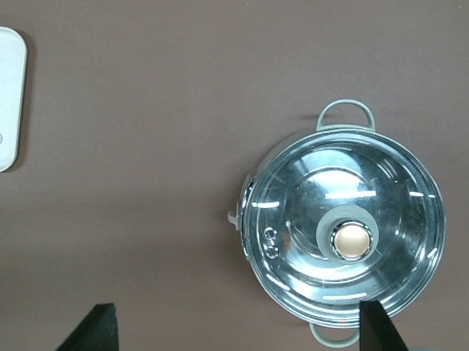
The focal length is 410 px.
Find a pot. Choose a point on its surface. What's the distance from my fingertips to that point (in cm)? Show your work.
Where the fingertips would meet: pixel (238, 309), depth ≈ 16.4 cm
Pot: pixel (337, 216), depth ≈ 45.6 cm
Forward = object depth − fingertip depth = 45.6 − 16.4 = 29.2 cm
Right of the fingertips ≈ 9.1 cm
Down from the fingertips ≈ 0.4 cm
Distance = √(forward² + right² + down²) = √(29.2² + 9.1² + 0.4²) = 30.6 cm
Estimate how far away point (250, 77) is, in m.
0.613
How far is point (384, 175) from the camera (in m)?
0.546
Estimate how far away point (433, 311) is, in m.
0.628
